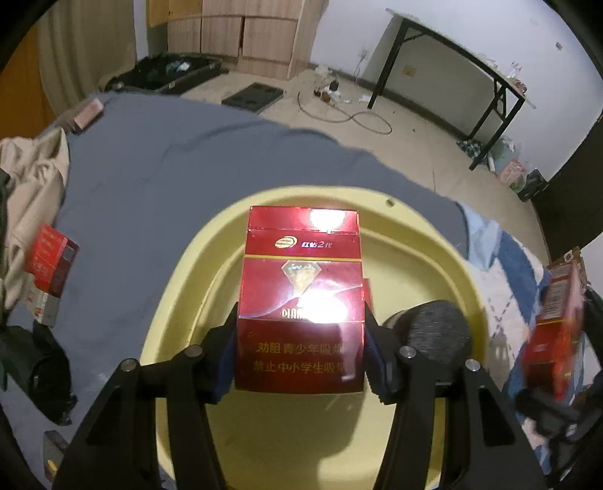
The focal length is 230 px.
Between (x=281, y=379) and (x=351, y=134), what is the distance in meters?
1.153

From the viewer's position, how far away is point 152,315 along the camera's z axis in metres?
0.143

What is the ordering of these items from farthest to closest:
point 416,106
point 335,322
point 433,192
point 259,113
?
point 416,106 → point 259,113 → point 433,192 → point 335,322

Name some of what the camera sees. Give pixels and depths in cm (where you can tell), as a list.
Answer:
- grey sheet [170,158]: 19.6 cm
- black bag [42,373]
- yellow basin [415,234]: 17.1 cm
- upright red cigarette pack [302,287]: 9.8 cm
- blue-and-white checked blanket [501,256]
- red box [51,260]

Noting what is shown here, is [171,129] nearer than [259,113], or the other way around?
[171,129]

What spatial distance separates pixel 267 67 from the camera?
1163mm

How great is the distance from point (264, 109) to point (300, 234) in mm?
1128

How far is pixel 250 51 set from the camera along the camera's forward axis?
1072mm

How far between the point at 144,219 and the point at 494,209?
1656mm

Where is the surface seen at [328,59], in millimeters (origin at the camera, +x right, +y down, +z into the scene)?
(229, -1426, 1319)

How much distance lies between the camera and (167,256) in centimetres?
16.2

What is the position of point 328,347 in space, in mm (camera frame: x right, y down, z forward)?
(12, 41, 90)

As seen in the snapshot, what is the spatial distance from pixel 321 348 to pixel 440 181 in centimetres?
125.2

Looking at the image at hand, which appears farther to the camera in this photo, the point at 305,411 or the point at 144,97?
the point at 144,97

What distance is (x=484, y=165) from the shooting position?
130.0 centimetres

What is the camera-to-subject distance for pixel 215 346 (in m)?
0.079

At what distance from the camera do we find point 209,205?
185mm

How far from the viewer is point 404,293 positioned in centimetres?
17.6
